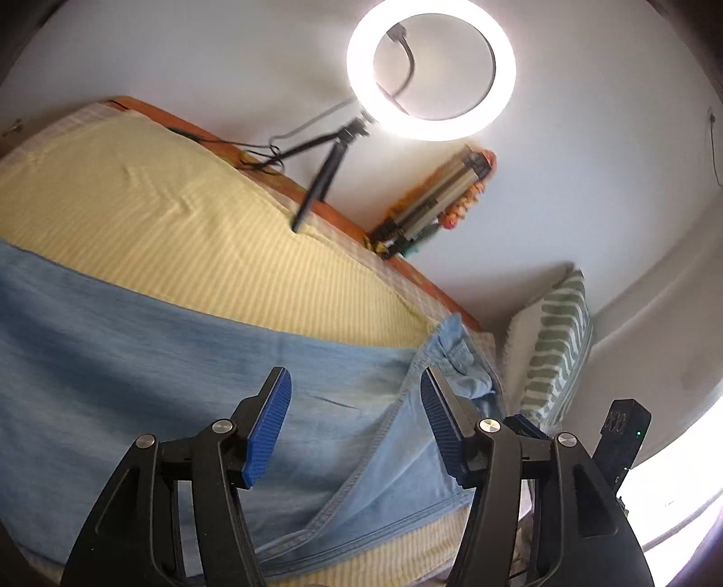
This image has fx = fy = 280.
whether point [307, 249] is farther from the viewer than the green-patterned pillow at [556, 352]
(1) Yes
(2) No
2
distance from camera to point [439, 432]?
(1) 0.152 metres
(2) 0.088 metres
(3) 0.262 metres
2
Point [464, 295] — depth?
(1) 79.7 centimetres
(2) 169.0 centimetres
1
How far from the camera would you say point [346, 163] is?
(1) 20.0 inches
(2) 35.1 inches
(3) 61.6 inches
1
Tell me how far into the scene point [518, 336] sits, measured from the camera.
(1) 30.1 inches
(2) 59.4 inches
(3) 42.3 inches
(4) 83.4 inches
1
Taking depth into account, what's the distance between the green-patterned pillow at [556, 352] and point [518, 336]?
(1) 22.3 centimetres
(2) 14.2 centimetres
2
